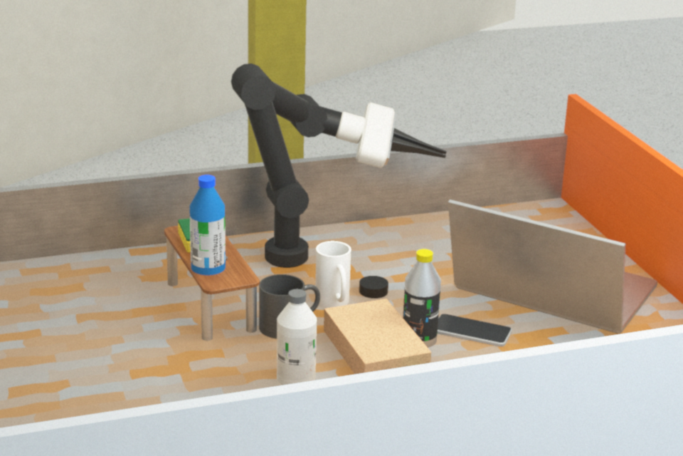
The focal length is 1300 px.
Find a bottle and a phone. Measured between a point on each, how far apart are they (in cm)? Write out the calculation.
Bottle: pixel (207, 229), depth ≈ 234.4 cm
Phone: pixel (473, 330), depth ≈ 244.1 cm
Gap in the image plane ≈ 52.5 cm
Depth gap = 244.1 - 234.4 = 9.7 cm
Total distance = sqrt(gap in the image plane^2 + depth gap^2) = sqrt(52.5^2 + 9.7^2) = 53.4 cm
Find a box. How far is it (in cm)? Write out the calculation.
Location: (373, 337)
Edge pixels: (332, 342), (412, 330)
Size in the image = sqrt((412 - 332)^2 + (342 - 330)^2) = 81 px
Actual size ≈ 14.9 cm
Distance from the camera = focal length * actual size / size in the image = 1300 * 14.9 / 81 = 239.1 cm
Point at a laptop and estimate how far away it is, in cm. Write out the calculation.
Location: (544, 268)
Edge pixels: (451, 245), (650, 295)
Size in the image = sqrt((650 - 451)^2 + (295 - 245)^2) = 205 px
Actual size ≈ 41.4 cm
Distance from the camera = focal length * actual size / size in the image = 1300 * 41.4 / 205 = 262.5 cm
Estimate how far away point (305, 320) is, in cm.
221.4
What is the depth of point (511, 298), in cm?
254.8
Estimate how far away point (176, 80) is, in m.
5.696
